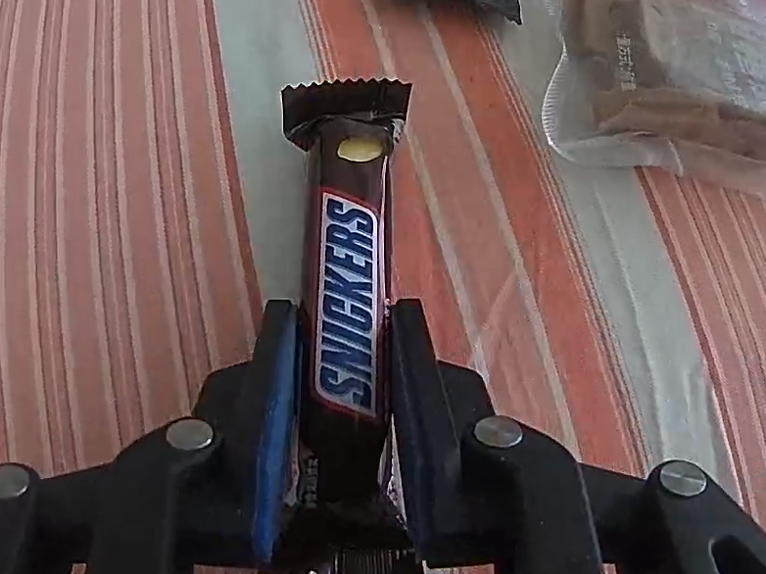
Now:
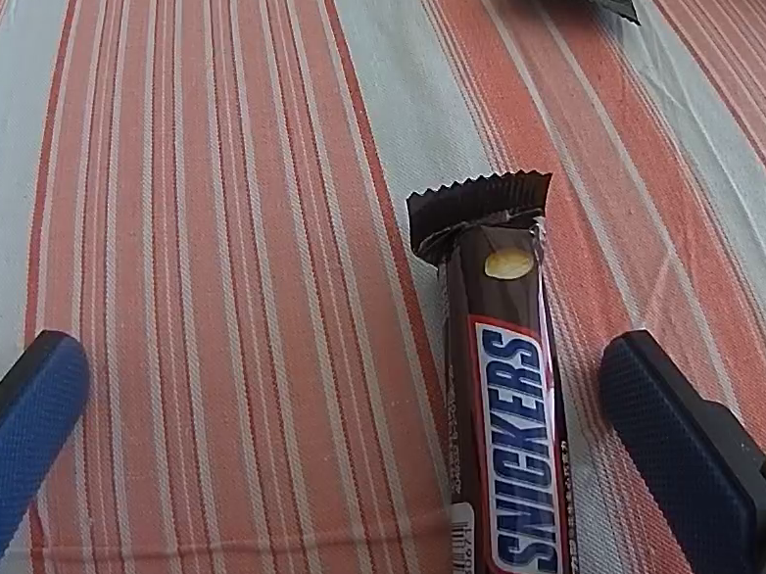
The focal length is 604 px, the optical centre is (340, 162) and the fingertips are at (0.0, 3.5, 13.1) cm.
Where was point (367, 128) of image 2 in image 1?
[228, 132]
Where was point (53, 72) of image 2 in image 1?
out of view
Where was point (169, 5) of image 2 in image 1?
[58, 2]
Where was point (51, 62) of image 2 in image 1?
out of view
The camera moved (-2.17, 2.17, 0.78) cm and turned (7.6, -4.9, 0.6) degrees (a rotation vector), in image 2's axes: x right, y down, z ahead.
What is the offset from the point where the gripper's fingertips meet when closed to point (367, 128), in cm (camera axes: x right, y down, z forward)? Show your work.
In image 1: (228, 132)
Lens distortion: small
With the camera's turn undone = (228, 132) rotated by (-7.6, 4.9, -0.6) degrees = (281, 213)
Disparity in x = 281 − 367 = -86 px
Pixels from centre = 281 − 340 = -59 px
Depth = (focal length × move right − pixels from centre × move ahead) ÷ disparity = (604 × (-2.17) − (-59) × 0.78) ÷ (-86) = (-1310.68 − (-46.02)) ÷ (-86) = -1264.66 ÷ (-86) = 14.7 cm
Right of the camera = (x − centre x) × depth ÷ focal length = (367 − 340) × 14.7 ÷ 604 = 0.7 cm
Down from the camera = (y − centre y) × depth ÷ focal length = (128 − 162) × 14.7 ÷ 604 = -0.8 cm
Offset = (right, down, depth) − fingertips = (0.7, -0.8, 14.7) − (0.0, 3.5, 13.1) = (0.7, -4.3, 1.6) cm
Between the fingers? no
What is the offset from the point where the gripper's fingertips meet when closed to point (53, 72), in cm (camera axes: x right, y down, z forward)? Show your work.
In image 1: out of view, so can't triangulate
Depth ≈ 15.8 cm
Right of the camera ≈ -8.2 cm
Down from the camera ≈ -2.6 cm
Offset = (right, down, depth) − fingertips = (-8.2, -2.6, 15.8) − (0.0, 3.5, 13.1) = (-8.2, -6.1, 2.7) cm
Between the fingers? no
